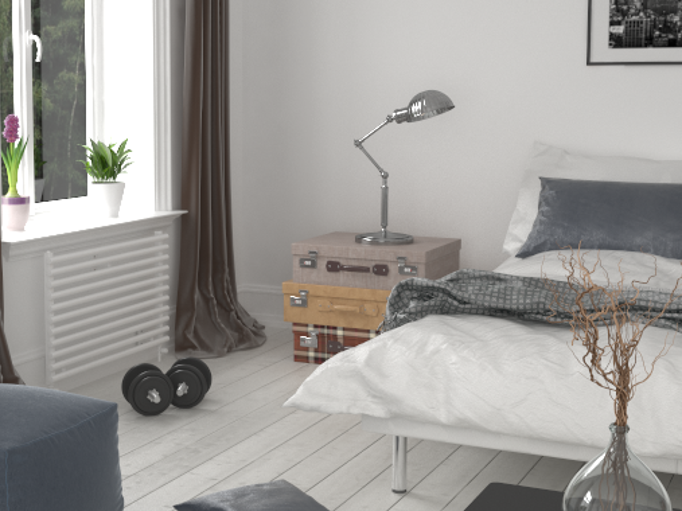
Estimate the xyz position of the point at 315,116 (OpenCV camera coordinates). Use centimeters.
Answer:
(-13, -72, 611)

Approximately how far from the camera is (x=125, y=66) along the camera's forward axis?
556 cm

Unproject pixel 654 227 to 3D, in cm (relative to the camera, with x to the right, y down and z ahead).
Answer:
(126, -11, 487)

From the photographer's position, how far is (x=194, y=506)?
3341 mm

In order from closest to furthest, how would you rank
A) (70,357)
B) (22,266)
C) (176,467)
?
1. (176,467)
2. (22,266)
3. (70,357)

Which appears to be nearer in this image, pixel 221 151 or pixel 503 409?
pixel 503 409

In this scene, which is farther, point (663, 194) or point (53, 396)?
point (663, 194)

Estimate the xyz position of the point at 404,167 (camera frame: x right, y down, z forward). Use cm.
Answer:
(31, -44, 596)

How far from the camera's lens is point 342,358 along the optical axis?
3665mm

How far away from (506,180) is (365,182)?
729 millimetres

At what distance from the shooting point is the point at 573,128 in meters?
5.61

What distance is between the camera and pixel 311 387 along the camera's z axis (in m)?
3.61

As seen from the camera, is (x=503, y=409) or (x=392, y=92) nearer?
(x=503, y=409)

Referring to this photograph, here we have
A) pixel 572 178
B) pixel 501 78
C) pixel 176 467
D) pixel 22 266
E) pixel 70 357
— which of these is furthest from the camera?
pixel 501 78

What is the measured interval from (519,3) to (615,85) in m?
0.59

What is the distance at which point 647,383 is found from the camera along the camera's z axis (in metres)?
3.33

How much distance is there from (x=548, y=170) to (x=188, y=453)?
7.29 feet

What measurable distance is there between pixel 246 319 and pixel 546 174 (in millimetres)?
1749

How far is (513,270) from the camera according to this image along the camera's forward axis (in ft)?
15.9

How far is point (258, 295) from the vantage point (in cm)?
636

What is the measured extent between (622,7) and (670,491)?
2474 mm

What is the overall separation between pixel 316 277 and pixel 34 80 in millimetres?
1544

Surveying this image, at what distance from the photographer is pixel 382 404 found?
3.60 meters
